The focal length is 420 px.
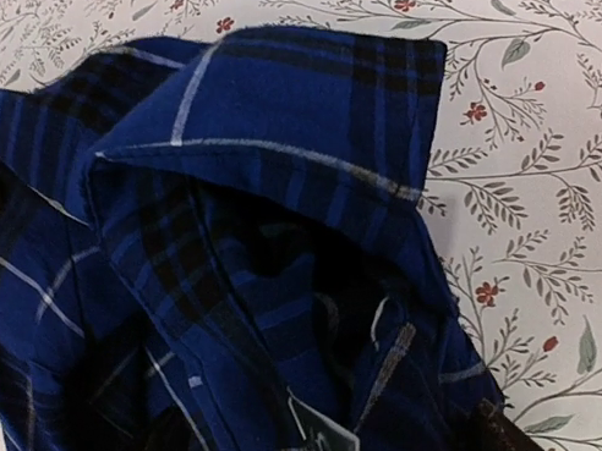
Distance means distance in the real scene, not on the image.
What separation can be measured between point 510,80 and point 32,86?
0.457 meters

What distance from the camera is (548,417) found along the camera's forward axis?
7.24 inches

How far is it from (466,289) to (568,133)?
0.120 m

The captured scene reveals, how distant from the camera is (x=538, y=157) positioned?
22.2 cm

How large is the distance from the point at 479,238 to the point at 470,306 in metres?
0.038

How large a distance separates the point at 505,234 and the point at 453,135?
6.9cm

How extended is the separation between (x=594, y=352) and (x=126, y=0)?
0.498 metres

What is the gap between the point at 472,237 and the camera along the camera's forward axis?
0.222 m

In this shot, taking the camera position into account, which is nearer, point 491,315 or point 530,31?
point 491,315

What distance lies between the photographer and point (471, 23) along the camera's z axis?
25.8cm

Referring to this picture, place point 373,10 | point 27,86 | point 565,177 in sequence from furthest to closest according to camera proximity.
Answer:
point 27,86 > point 373,10 > point 565,177

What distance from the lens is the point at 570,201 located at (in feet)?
0.691

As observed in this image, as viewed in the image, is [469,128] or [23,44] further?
[23,44]

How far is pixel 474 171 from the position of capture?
23.1 centimetres

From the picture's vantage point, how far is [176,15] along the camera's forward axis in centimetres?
33.6

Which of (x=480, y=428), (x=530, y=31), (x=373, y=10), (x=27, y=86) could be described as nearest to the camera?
(x=480, y=428)

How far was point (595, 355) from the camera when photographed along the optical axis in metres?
0.185

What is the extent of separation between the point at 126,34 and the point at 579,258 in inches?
16.22

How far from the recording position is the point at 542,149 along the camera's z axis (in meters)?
0.223

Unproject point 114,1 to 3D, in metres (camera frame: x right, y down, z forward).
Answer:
(-0.204, -0.238, 0.373)

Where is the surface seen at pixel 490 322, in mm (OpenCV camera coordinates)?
(103, 53, 208)

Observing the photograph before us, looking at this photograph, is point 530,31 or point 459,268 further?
point 530,31

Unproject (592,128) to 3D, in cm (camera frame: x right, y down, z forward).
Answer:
(18.6, -6.1, 21.6)
